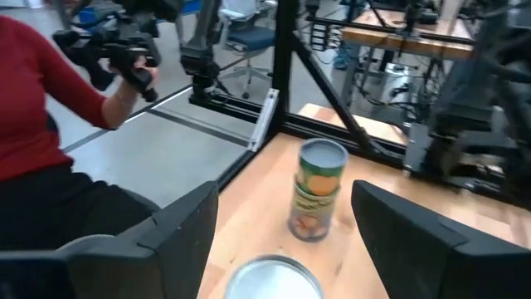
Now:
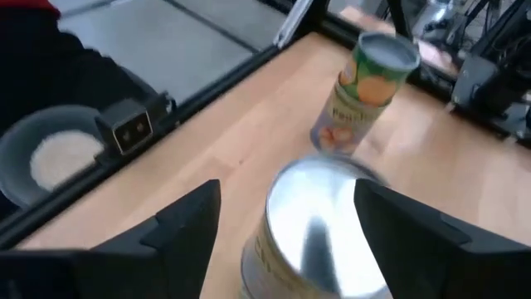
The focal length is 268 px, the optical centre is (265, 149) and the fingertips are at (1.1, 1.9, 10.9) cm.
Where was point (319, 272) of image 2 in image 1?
out of view
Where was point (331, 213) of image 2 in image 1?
out of view
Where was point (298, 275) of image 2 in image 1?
out of view
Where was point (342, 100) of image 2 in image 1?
[301, 195]
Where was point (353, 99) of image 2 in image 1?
[307, 194]
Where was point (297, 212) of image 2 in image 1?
out of view
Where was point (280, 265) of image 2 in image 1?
out of view
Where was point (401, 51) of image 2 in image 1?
[335, 151]
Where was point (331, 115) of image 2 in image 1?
[297, 208]
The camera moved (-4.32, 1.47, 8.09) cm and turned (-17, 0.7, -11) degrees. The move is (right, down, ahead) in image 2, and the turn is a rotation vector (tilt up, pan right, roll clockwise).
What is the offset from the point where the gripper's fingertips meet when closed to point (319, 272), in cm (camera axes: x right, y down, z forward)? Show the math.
Match in image 1: out of view, so can't triangulate
Depth by eye ≈ 10.1 cm
Right of the camera = (x − centre x) × depth / focal length = (319 − 265) × 10.1 / 268 = 2.0 cm
Down from the camera = (y − centre y) × depth / focal length = (272 − 149) × 10.1 / 268 = 4.6 cm
Offset = (right, down, depth) − fingertips = (2.0, 4.6, 10.1) − (1.1, 1.9, 10.9) = (0.9, 2.7, -0.8) cm
Would the fingertips close on that exact spot? no
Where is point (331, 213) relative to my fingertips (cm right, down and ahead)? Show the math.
Match in image 1: out of view, so can't triangulate
Depth by eye ≈ 11.6 cm
Right of the camera = (x − centre x) × depth / focal length = (331 − 265) × 11.6 / 268 = 2.9 cm
Down from the camera = (y − centre y) × depth / focal length = (213 − 149) × 11.6 / 268 = 2.8 cm
Offset = (right, down, depth) − fingertips = (2.9, 2.8, 11.6) − (1.1, 1.9, 10.9) = (1.8, 0.9, 0.7) cm
Would the fingertips close on that exact spot? maybe
